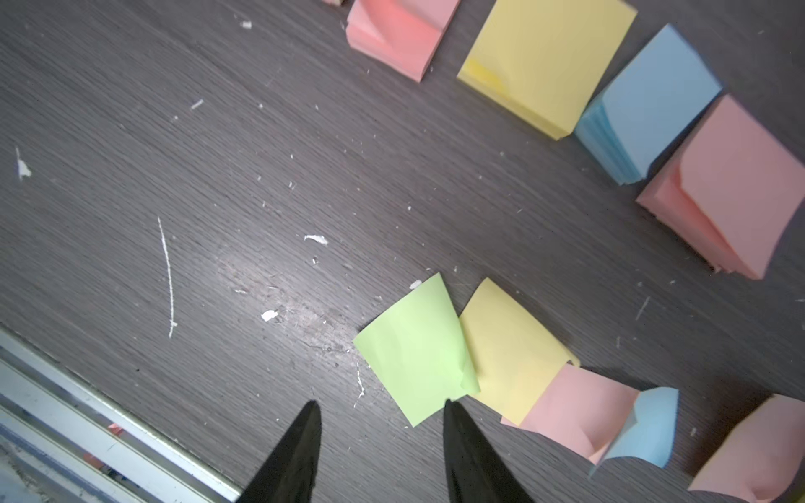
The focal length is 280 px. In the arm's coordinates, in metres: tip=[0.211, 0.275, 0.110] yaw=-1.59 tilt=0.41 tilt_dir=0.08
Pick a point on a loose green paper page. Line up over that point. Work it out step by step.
Loose green paper page: at (414, 348)
Going straight down, the gripper lands at: (395, 324)
Offset right in the image ≈ 0.013 m
Offset up in the image ≈ -0.015 m
Image right, in the arm's axes = (cos(yaw), sin(yaw)) = (cos(-1.59), sin(-1.59)) = (-0.019, -1.000)
Image up, in the arm's axes = (-sin(yaw), cos(yaw)) = (1.000, -0.019)
Move = offset right × image right + offset up × image up = 0.013 × (-0.019, -1.000) + (-0.015) × (1.000, -0.019) = (-0.015, -0.013) m
Goal = tip + move = (0.211, 0.275) + (-0.015, -0.013) = (0.196, 0.262) m
Distance to move = √((-0.015)² + (-0.013)²) = 0.01985 m
Lined up to begin with (within 0.02 m)? 0.01985 < 0.02, so yes
